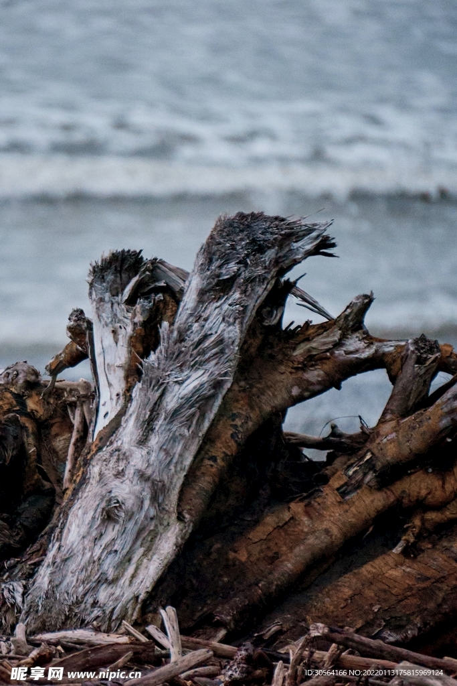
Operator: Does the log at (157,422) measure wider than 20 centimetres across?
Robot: Yes.
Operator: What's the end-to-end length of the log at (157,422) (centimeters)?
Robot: 101 centimetres.
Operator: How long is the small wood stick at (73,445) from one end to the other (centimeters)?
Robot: 23 centimetres.
